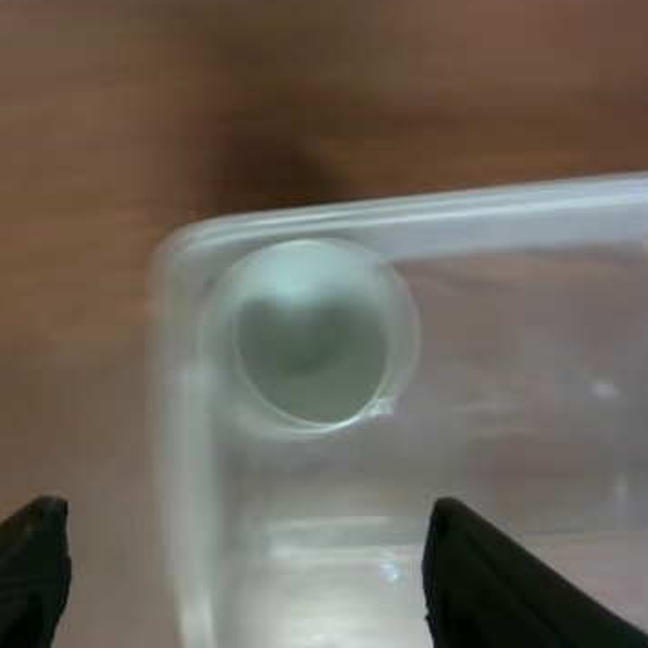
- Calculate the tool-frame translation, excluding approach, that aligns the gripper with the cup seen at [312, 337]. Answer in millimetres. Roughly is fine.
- Right 42 millimeters, then down 80 millimeters.
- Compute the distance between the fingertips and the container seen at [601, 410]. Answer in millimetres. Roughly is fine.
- 298 millimeters.
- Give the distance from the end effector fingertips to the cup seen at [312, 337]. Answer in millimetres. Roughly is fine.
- 236 millimeters.
